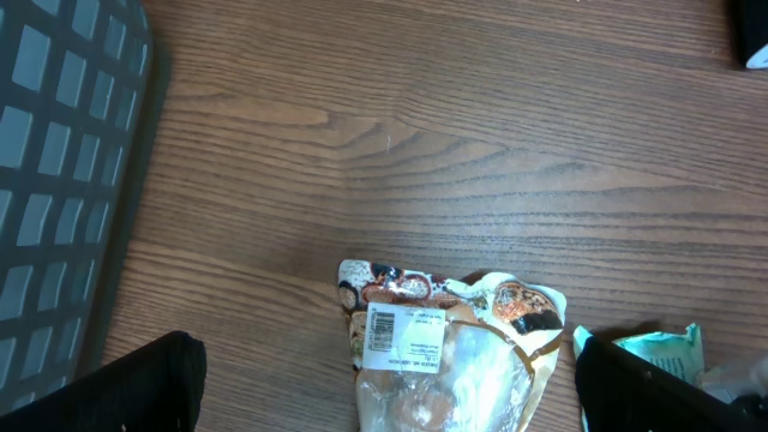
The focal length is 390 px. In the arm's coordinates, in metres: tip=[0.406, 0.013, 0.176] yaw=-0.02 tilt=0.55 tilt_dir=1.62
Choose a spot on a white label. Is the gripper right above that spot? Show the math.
White label: pixel (403, 329)
Where the gripper would land: (394, 291)
Offset right in the picture: about 0.006 m
Offset up in the picture: about -0.022 m
Picture right, in the arm's axes = (cos(yaw), sin(yaw)) = (cos(-0.02), sin(-0.02)) = (1.000, -0.020)
Picture up, in the arm's axes = (-sin(yaw), cos(yaw)) = (0.020, 1.000)
Move = offset right * picture right + offset up * picture up = 0.006 * (1.000, -0.020) + (-0.022) * (0.020, 1.000) = (0.006, -0.022) m
Goal = tip + move = (0.406, 0.013) + (0.006, -0.022) = (0.412, -0.009) m
Distance to move = sqrt(0.006^2 + (-0.022)^2) = 0.023 m
Lined up (within 0.02 m)? 0.023 >= 0.02, so no
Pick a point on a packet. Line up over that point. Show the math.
Packet: pixel (454, 341)
Where the gripper would land: (394, 291)
Offset right in the picture: about 0.040 m
Offset up in the picture: about -0.031 m
Picture right, in the arm's axes = (cos(yaw), sin(yaw)) = (cos(-0.02), sin(-0.02)) = (1.000, -0.020)
Picture up, in the arm's axes = (-sin(yaw), cos(yaw)) = (0.020, 1.000)
Move = offset right * picture right + offset up * picture up = 0.040 * (1.000, -0.020) + (-0.031) * (0.020, 1.000) = (0.039, -0.032) m
Goal = tip + move = (0.406, 0.013) + (0.039, -0.032) = (0.445, -0.019) m
Distance to move = sqrt(0.039^2 + (-0.032)^2) = 0.050 m
Lined up before moving (within 0.02 m)? 0.050 >= 0.02, so no
